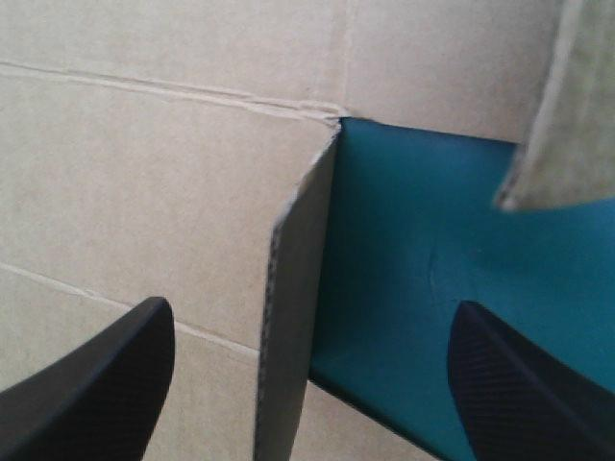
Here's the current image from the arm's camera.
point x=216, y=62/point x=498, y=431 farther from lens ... point x=216, y=62
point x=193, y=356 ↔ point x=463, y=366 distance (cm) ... 14
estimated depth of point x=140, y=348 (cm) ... 10
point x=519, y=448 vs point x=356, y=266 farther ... point x=356, y=266
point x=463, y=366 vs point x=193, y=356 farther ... point x=193, y=356
